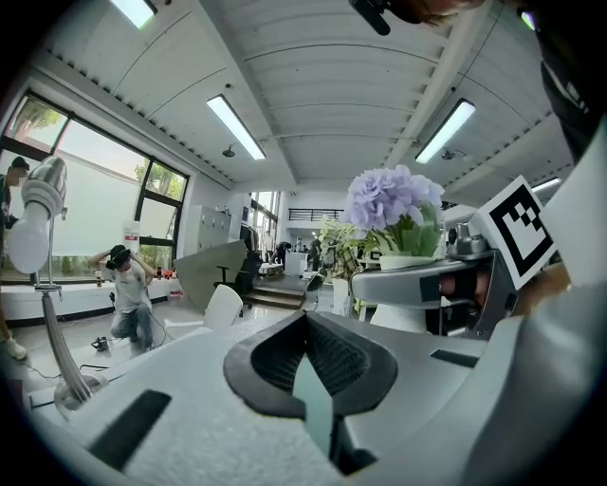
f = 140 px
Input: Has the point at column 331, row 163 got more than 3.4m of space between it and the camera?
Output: no
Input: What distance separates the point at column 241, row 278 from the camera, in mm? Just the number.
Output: 2326
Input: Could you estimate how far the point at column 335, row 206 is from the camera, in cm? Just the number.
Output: 529.5
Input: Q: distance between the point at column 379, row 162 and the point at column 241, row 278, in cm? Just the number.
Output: 334.8
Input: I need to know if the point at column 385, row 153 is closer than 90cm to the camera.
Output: no
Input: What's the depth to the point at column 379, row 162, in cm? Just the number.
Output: 237.9
